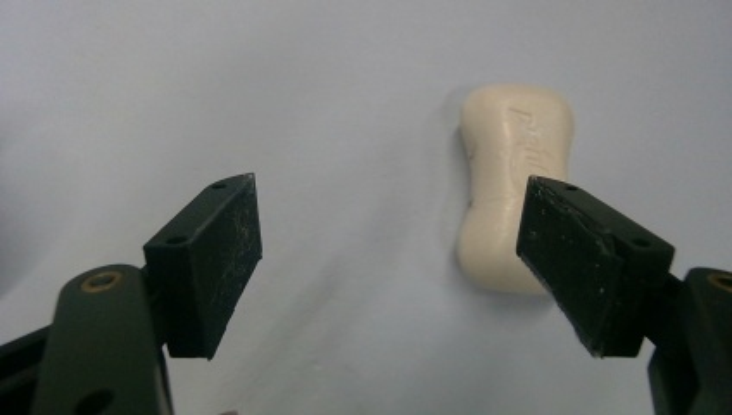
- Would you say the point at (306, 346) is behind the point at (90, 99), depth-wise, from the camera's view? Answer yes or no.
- no
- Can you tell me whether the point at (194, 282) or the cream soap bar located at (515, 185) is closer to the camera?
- the point at (194, 282)
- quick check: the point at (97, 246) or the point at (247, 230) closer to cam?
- the point at (247, 230)
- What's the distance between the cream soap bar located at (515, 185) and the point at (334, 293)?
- 9.0 cm
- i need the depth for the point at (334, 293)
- 16.7 cm
